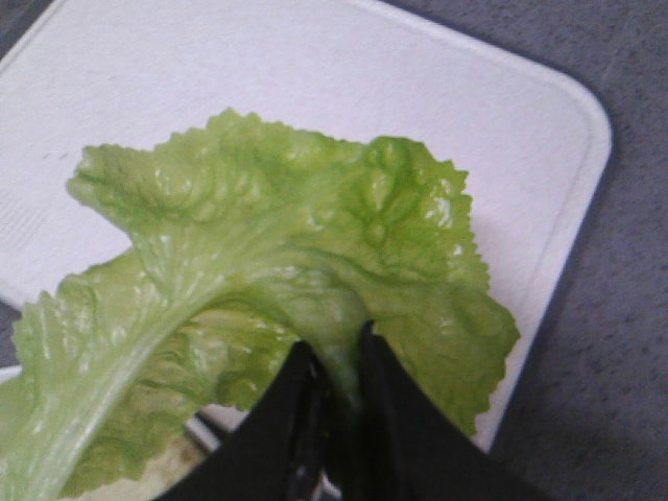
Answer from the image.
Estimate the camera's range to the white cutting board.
9.9 inches
